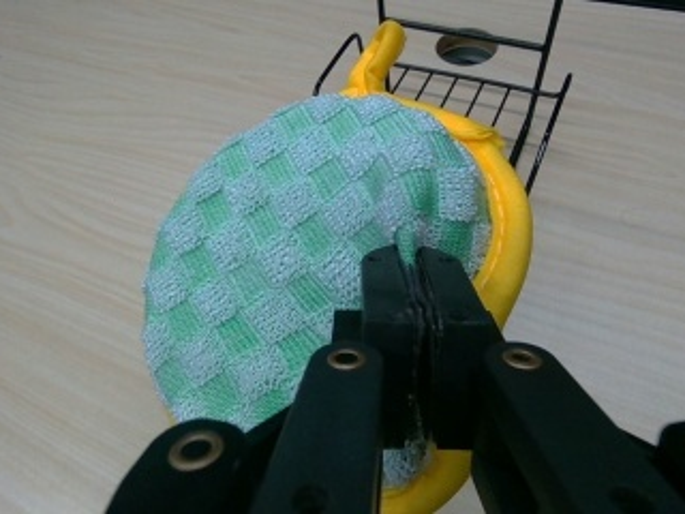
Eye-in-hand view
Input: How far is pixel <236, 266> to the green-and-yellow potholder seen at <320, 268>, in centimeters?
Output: 2.5 centimeters
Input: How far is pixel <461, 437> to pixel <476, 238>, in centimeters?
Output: 5.7 centimeters
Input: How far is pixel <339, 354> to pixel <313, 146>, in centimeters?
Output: 7.2 centimeters
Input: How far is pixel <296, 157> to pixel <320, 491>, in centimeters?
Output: 9.6 centimeters
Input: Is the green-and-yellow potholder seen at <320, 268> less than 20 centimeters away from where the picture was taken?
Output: yes
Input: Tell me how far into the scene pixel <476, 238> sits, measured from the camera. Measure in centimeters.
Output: 11.9 centimeters
